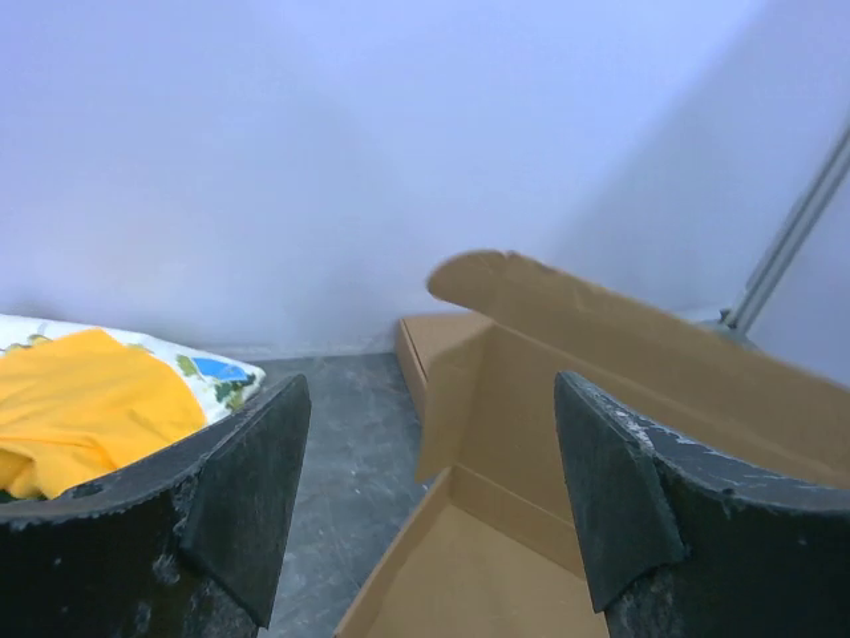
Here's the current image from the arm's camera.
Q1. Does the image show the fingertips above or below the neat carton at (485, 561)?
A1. above

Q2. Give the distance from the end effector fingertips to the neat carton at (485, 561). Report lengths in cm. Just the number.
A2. 36.2

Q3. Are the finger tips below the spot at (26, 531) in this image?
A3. no

